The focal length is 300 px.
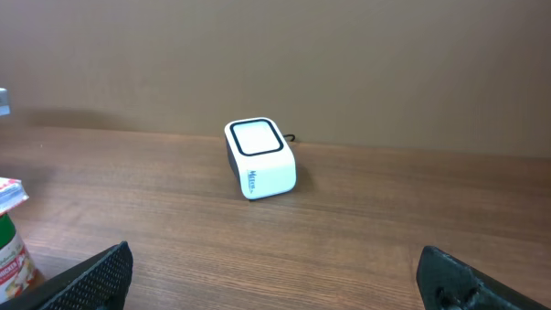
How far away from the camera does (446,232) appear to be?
377 millimetres

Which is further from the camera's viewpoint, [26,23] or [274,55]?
[26,23]

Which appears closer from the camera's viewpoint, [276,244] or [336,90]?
[276,244]

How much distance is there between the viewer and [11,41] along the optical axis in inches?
26.62

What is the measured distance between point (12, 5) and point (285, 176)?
0.711 m

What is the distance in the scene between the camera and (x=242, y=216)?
41.6cm

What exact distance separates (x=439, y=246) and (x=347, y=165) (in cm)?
21.8

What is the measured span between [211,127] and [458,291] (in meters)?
0.632

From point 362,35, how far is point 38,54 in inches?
28.36

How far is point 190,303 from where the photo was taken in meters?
0.293

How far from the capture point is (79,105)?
2.364 feet

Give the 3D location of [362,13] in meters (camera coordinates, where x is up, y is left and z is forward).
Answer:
(0.243, -0.149, 0.502)

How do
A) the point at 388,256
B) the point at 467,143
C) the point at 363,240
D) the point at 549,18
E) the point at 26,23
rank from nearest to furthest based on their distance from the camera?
the point at 388,256 < the point at 363,240 < the point at 549,18 < the point at 467,143 < the point at 26,23

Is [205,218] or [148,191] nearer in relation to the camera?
[205,218]

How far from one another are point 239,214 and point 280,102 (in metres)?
0.275

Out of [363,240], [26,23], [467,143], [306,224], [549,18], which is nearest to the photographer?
[363,240]

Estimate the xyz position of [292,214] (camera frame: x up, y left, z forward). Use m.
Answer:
(-0.083, -0.024, 0.418)

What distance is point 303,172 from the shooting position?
0.525m

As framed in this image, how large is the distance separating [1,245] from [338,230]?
359mm

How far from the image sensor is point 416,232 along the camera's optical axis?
0.378 meters

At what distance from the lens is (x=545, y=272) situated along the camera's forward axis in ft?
1.048

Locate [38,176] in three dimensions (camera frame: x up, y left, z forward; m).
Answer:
(-0.038, 0.428, 0.531)

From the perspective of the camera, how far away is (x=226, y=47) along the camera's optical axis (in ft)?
1.895
